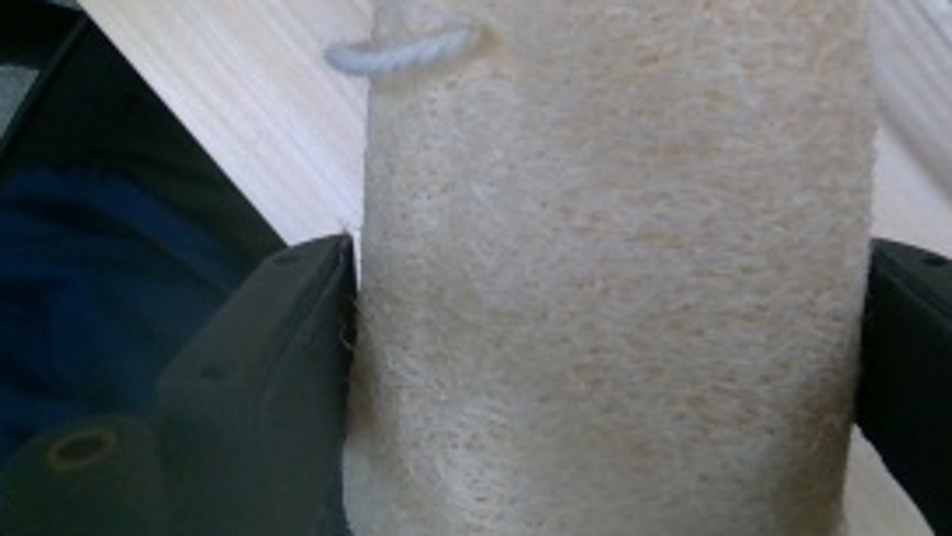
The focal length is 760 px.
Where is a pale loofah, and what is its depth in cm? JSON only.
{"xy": [621, 159], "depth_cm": 6.9}
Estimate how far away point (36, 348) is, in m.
0.36
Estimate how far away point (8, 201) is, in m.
0.41
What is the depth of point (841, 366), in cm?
7.9
